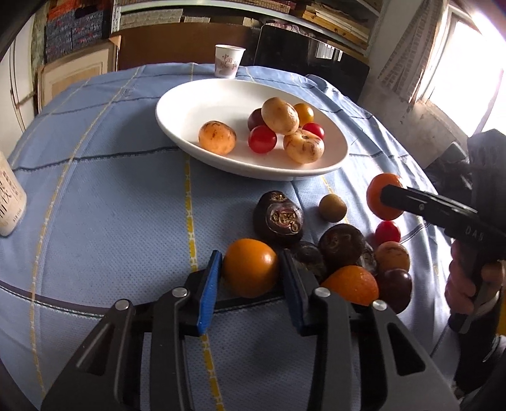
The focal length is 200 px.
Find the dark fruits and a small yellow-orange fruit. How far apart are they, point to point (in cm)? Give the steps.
Dark fruits: pixel (278, 218), depth ≈ 14.9 cm
Small yellow-orange fruit: pixel (250, 267), depth ≈ 10.7 cm
Difference across the image ≈ 3.4 cm
Depth difference = 14.9 − 10.7 = 4.2 cm
Total distance = √(difference across the image² + depth difference²) = √(3.4² + 4.2²) = 5.4 cm
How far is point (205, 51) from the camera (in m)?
0.884
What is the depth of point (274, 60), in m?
0.976
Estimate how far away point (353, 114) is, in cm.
43.7
